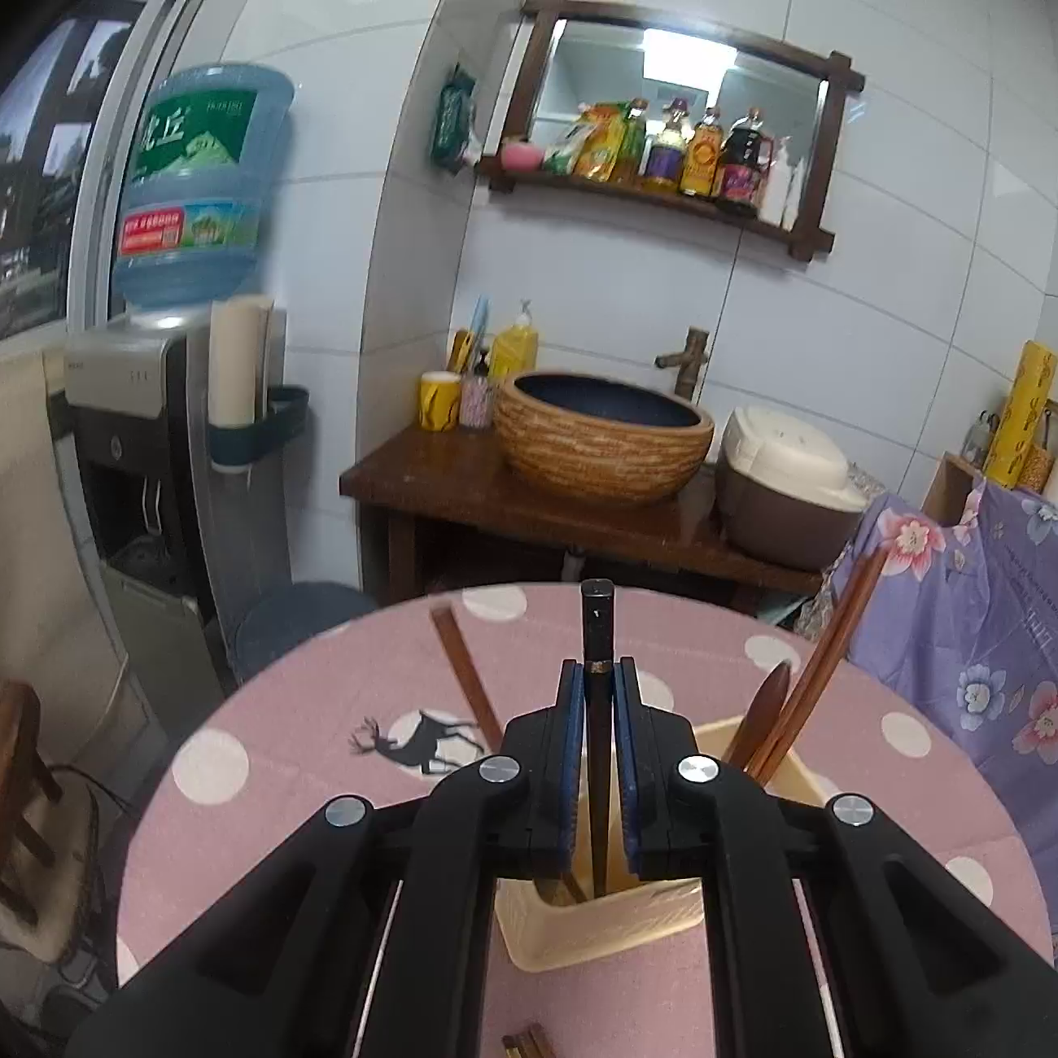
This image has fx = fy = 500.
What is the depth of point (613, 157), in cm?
76.2
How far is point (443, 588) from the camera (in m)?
0.886
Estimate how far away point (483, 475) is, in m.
0.811
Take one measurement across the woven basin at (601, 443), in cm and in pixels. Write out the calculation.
Real span ≈ 34.9 cm
Edges: (491, 415), (700, 464)
Span in the image = √((700 − 491)² + (464 − 415)²) = 215 px
